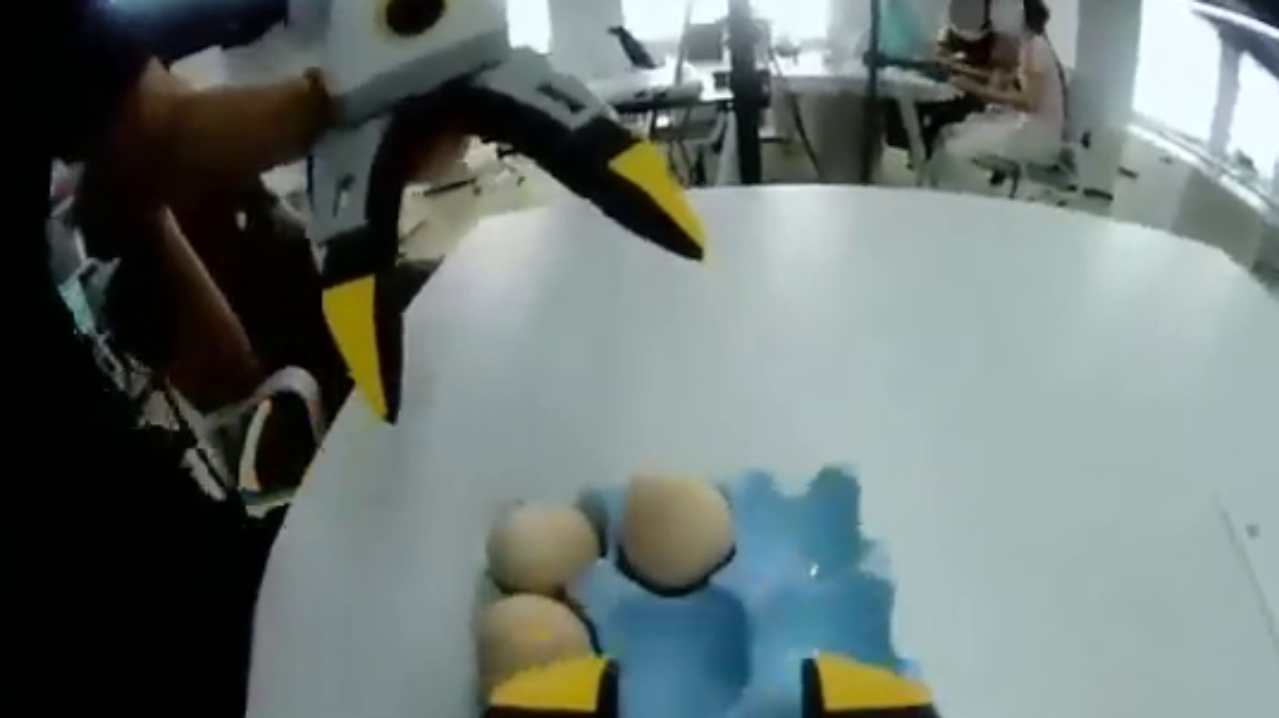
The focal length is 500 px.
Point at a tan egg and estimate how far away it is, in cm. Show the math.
Location: (674, 530)
Edges: (677, 478), (677, 590)
Size in the image = 590 − 478 = 112 px
Real size ≈ 3.7 cm
Depth = focal length × real size ÷ size in the image = 500 × 3.7 ÷ 112 = 16.5 cm
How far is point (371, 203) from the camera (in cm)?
13.1
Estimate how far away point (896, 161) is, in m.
2.166
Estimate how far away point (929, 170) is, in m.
1.737
